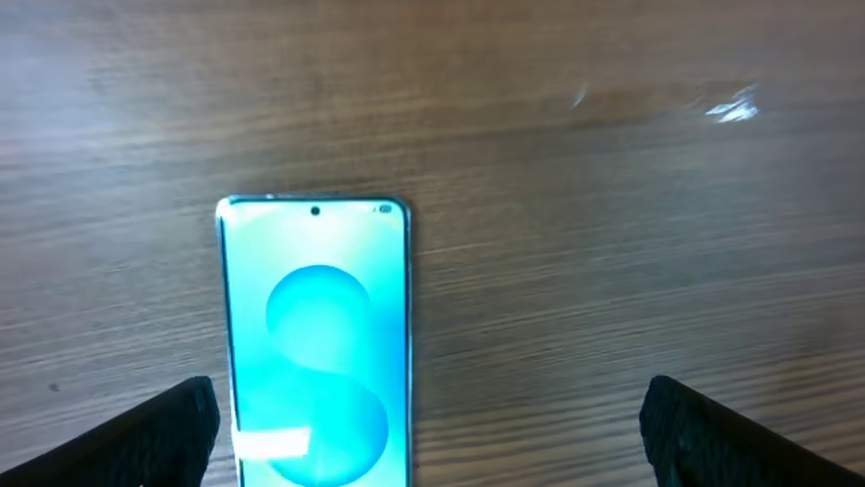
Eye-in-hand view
Looking down the gripper's axis, the fingertips are behind the phone near (x=316, y=250) by 77 mm.
Compared with the fingertips, the phone near (x=316, y=250) sits off to the side by 43 mm left.
